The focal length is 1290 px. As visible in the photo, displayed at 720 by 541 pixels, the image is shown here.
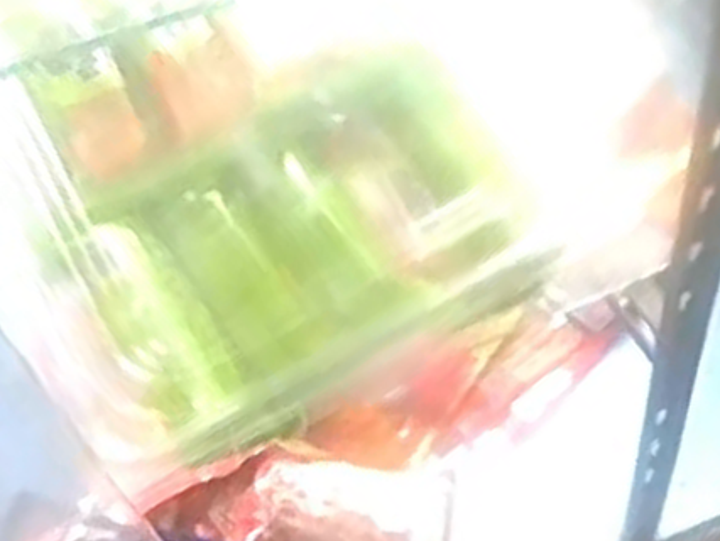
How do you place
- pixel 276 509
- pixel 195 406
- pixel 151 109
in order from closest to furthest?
pixel 195 406, pixel 151 109, pixel 276 509

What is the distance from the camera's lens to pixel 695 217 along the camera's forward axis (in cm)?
50.6

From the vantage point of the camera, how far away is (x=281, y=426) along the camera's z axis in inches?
22.36

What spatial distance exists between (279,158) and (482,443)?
1.211 feet

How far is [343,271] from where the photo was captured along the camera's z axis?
0.586 m

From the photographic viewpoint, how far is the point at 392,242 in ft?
1.949

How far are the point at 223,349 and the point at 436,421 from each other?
14.07 inches

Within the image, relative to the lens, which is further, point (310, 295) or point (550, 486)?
point (550, 486)

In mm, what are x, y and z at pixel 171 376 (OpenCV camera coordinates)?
(-79, 44, 560)

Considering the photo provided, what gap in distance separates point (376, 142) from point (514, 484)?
1.147 ft

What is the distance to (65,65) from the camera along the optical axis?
630 mm

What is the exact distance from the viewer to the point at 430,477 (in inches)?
35.21

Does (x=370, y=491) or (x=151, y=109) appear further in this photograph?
(x=370, y=491)

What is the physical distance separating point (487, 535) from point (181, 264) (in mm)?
363

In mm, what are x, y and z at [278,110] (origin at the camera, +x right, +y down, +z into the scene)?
(-38, -75, 607)

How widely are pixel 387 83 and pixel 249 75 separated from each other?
0.069 metres

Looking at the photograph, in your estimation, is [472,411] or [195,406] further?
[472,411]

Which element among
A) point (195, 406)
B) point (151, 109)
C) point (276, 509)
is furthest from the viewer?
point (276, 509)

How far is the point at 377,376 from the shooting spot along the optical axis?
1.892 feet

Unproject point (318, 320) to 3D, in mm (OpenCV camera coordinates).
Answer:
(-18, 22, 581)

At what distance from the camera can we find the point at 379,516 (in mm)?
879

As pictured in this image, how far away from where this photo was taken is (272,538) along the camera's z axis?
0.868 metres

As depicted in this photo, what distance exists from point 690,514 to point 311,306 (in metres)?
0.405
